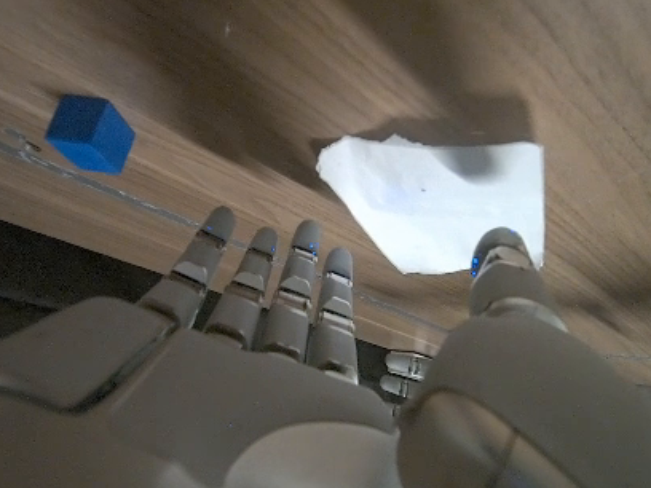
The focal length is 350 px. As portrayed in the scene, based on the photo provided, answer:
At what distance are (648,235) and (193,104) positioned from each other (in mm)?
240

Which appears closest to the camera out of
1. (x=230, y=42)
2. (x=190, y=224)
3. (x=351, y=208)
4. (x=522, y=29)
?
(x=522, y=29)

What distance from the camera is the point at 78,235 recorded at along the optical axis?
1.402 ft

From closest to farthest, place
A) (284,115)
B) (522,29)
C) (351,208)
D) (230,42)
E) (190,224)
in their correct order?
(522,29) → (230,42) → (284,115) → (351,208) → (190,224)

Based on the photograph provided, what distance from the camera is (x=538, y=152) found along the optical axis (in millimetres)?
153

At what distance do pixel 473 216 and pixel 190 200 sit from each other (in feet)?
0.642

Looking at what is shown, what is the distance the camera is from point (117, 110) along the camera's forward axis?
0.603 ft

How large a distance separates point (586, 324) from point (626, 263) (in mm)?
156

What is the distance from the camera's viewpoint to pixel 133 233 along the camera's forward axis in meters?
0.376

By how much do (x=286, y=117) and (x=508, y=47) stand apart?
8.8 cm

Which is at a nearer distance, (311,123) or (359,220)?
(311,123)

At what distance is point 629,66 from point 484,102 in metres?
0.041

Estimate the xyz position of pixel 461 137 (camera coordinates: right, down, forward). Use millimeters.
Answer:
(57, -41, 155)

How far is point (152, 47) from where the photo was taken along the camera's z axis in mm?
142

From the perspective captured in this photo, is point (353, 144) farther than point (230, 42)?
Yes

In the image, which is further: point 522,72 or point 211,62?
point 211,62

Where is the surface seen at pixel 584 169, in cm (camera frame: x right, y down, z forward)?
(11.1, -2.9, 15.9)

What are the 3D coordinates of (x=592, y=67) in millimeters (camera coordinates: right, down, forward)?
(83, -50, 117)

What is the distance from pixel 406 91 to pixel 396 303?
1.044ft

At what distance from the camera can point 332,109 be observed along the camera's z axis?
0.154 metres

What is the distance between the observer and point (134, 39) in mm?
140

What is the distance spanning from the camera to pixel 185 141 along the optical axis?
0.197 metres

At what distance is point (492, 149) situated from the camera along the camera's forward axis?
0.508ft
